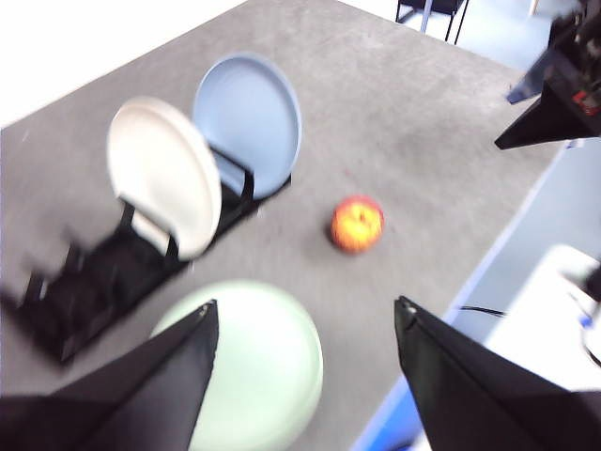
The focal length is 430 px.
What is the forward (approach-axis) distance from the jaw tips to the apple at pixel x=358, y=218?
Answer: roughly 16.2 inches
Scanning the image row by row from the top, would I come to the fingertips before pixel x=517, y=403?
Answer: yes
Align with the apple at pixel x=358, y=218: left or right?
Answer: right
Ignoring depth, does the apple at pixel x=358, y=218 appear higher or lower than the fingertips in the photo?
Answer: higher
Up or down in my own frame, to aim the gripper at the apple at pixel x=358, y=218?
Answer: down
